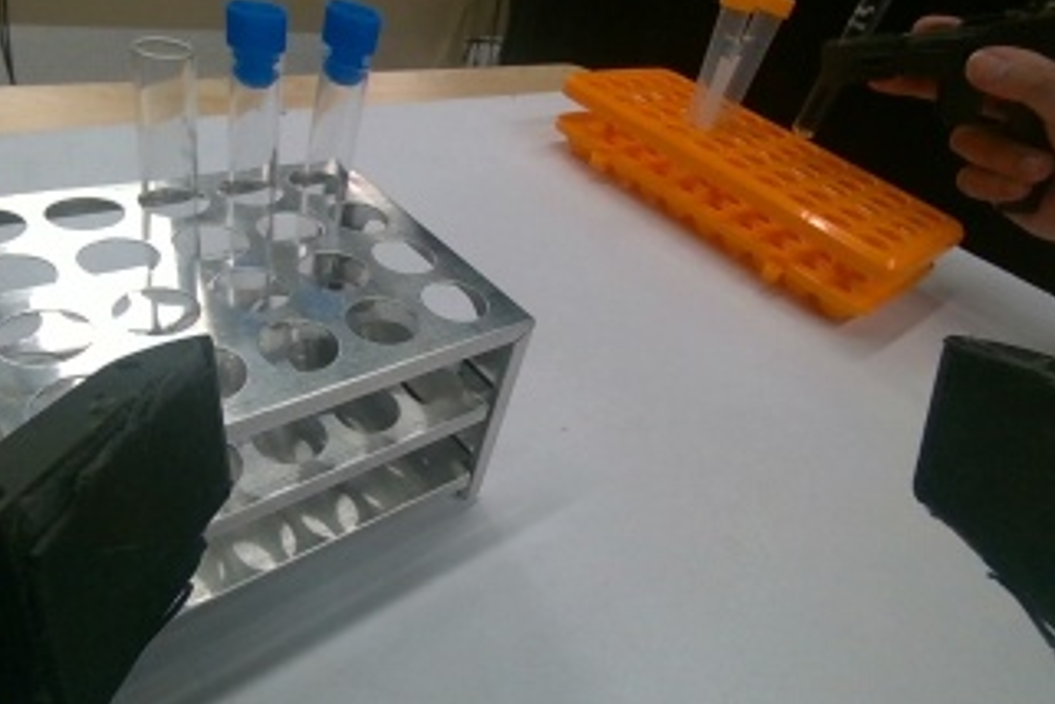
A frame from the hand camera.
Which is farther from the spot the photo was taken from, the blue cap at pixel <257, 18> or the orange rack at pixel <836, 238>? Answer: The orange rack
